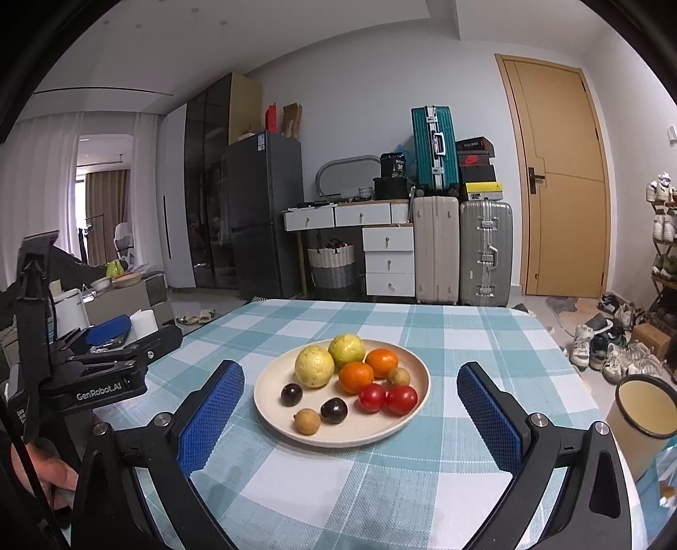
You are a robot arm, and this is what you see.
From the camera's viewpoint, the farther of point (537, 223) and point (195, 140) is point (195, 140).
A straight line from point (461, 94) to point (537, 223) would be 1.21 m long.
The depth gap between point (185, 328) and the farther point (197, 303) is 0.61 m.
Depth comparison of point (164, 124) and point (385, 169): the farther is point (164, 124).
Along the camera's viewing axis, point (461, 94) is 1.50 m out.
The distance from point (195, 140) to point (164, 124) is 0.89 m.
